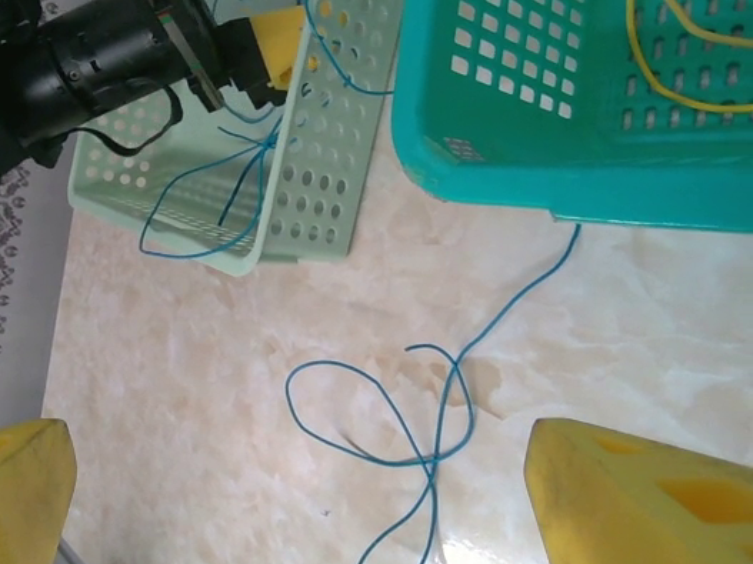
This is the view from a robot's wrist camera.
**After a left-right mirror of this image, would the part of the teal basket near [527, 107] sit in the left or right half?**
left

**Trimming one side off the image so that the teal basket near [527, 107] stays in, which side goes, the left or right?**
left

